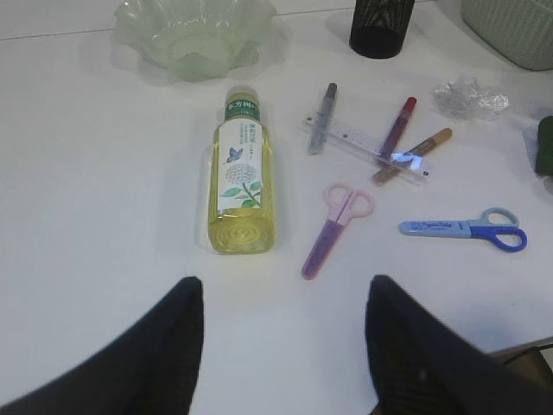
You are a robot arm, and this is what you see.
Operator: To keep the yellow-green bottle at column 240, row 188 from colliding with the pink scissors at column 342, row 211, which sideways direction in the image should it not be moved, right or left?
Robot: right
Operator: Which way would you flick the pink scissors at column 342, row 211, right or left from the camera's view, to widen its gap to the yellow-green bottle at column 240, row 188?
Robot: right
